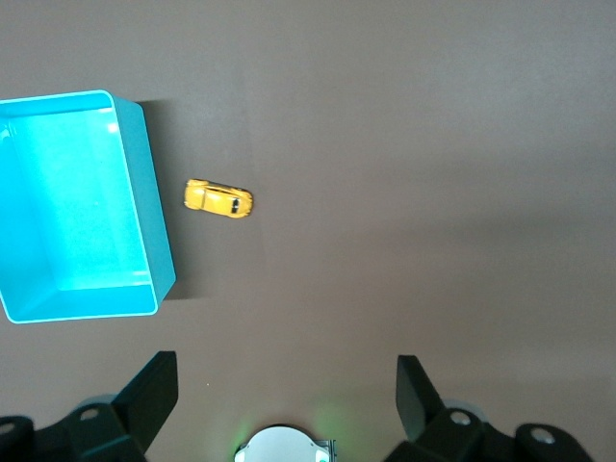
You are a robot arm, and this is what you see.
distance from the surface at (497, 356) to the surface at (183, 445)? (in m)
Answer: About 0.637 m.
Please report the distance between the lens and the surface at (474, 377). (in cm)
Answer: About 68.6 cm.
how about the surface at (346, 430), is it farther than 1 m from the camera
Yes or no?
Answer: No.
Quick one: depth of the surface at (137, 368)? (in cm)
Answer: About 70.5 cm.
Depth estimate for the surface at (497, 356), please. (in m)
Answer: About 0.673 m.
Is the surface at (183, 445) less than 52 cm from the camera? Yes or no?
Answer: No.
